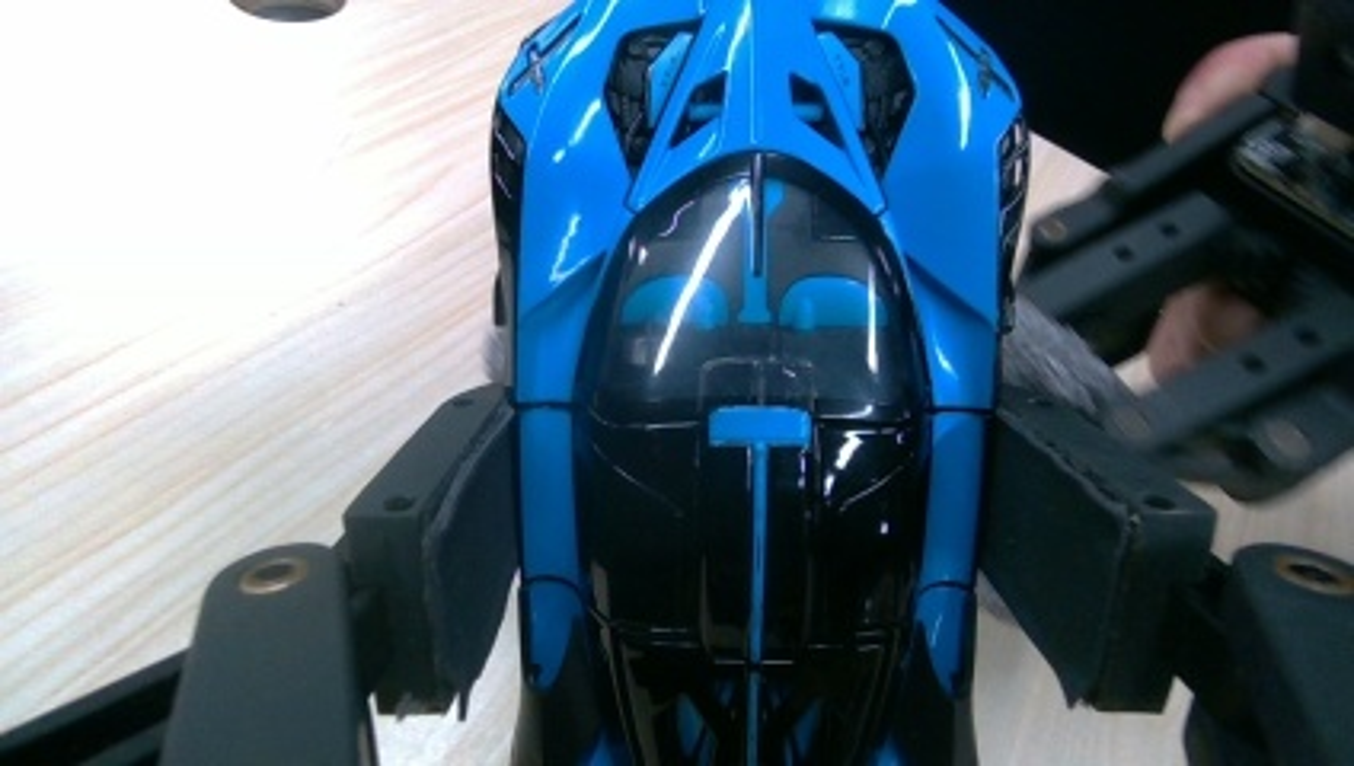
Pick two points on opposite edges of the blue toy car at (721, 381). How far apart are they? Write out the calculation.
Actual size ≈ 5.8 cm
Edges: (509, 381), (994, 381)
Size in the image = 994 − 509 = 485 px
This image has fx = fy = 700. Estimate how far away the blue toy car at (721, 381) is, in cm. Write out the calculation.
Distance = focal length × actual size / size in the image = 700 × 5.8 / 485 = 8.4 cm
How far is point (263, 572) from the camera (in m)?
0.063
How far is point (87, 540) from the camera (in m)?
0.169
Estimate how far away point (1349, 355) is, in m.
0.118
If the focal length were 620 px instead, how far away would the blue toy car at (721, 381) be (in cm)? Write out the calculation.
Distance = focal length × actual size / size in the image = 620 × 5.8 / 485 = 7.4 cm
